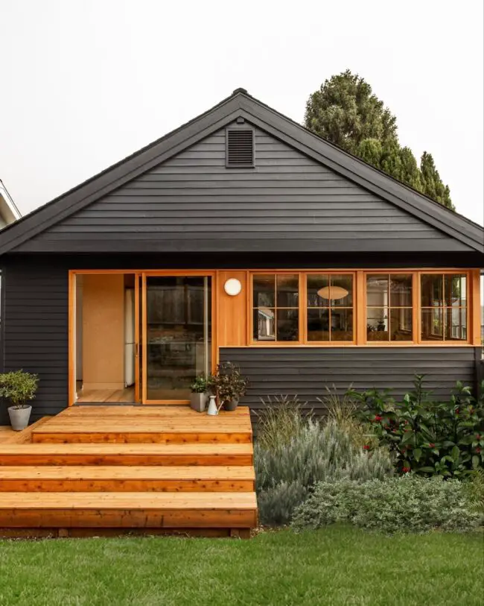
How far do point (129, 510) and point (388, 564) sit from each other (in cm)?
237

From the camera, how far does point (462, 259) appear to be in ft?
24.5

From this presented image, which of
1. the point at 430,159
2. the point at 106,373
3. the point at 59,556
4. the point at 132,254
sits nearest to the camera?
the point at 59,556

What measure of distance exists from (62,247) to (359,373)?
496 centimetres

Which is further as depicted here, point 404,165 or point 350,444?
point 404,165

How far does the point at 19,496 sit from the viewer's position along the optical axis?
4785mm

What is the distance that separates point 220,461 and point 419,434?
2419mm

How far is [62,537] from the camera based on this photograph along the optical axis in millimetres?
4500

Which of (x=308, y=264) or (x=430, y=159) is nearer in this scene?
(x=308, y=264)

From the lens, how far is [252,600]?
3.28 metres

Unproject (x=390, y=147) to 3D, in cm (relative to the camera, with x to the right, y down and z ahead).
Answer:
(549, -572, 1730)

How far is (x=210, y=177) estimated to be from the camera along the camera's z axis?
7281 mm

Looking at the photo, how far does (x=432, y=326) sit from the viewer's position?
758cm

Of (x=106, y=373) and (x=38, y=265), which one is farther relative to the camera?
(x=106, y=373)

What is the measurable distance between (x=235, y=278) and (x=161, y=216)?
1497 millimetres

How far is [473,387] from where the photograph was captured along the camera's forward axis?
24.4 ft

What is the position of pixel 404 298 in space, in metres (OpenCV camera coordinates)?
(2.62, -0.07, 7.53)

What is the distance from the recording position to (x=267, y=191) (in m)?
7.23

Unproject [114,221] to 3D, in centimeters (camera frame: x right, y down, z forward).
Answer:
(-193, -123, 708)

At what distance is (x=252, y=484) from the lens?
16.1ft

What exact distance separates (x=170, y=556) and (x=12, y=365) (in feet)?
15.4

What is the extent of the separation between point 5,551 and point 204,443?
2428mm

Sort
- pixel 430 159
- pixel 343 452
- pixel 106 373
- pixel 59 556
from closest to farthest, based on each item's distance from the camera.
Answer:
pixel 59 556 < pixel 343 452 < pixel 106 373 < pixel 430 159
